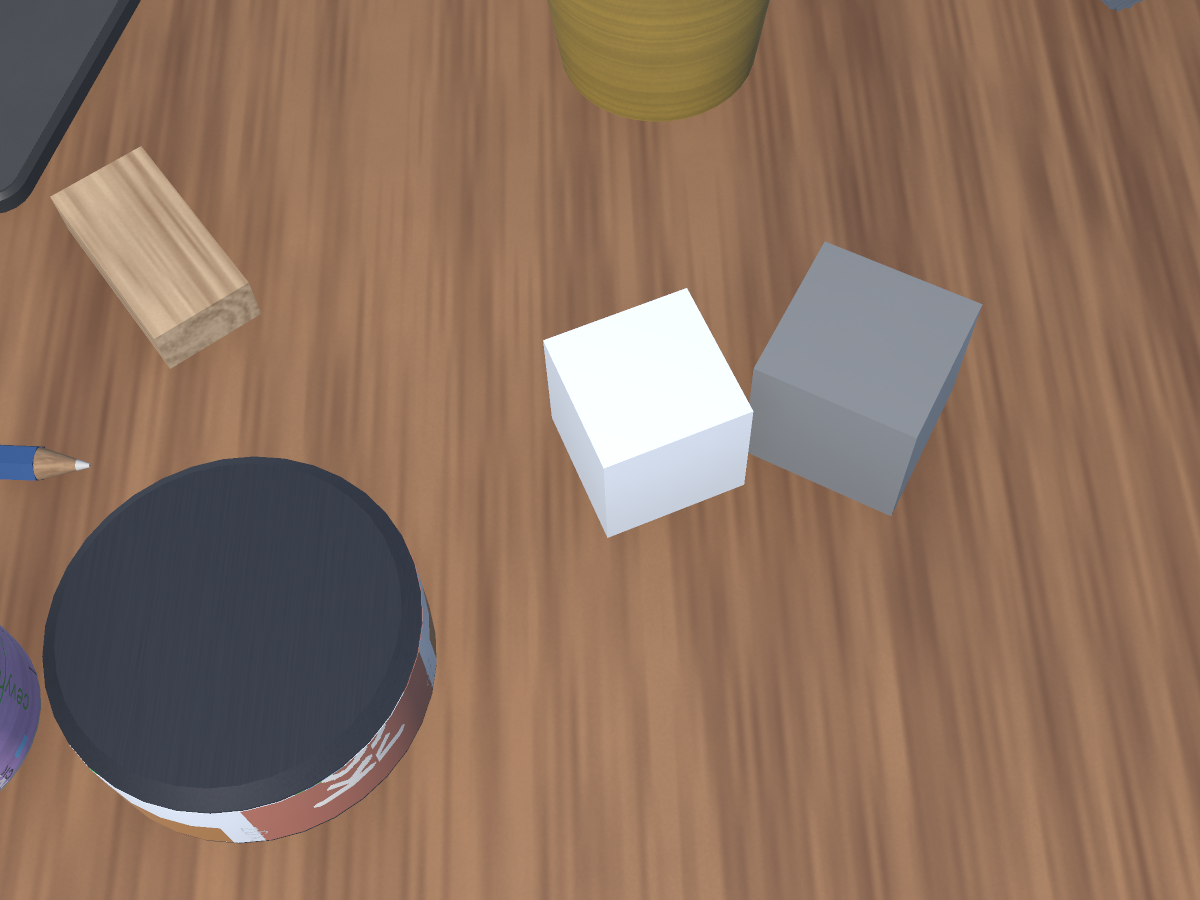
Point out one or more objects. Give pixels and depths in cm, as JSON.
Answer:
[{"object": "can", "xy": [242, 649], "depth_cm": 32.9}, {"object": "block", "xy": [157, 256], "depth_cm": 40.5}]

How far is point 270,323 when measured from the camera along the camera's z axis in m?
0.411

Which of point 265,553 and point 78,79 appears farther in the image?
point 78,79

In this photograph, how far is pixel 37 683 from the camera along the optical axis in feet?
1.174

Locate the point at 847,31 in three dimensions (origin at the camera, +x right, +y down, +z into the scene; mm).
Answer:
(75, -127, 456)

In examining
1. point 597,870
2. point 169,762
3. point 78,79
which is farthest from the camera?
point 78,79

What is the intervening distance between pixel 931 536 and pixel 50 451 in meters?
0.225

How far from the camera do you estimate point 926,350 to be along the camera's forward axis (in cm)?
35.3

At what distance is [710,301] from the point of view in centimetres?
41.1

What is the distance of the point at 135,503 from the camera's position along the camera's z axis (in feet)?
1.138

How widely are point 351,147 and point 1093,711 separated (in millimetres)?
256

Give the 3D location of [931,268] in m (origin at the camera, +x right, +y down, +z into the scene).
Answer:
(0.091, -0.050, 0.414)

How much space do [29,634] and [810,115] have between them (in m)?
0.258

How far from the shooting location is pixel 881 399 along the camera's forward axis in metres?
0.348

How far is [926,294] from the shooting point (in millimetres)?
361

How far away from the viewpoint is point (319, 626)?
0.331 meters

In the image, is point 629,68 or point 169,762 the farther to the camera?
point 629,68

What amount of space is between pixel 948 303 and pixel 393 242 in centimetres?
15.7
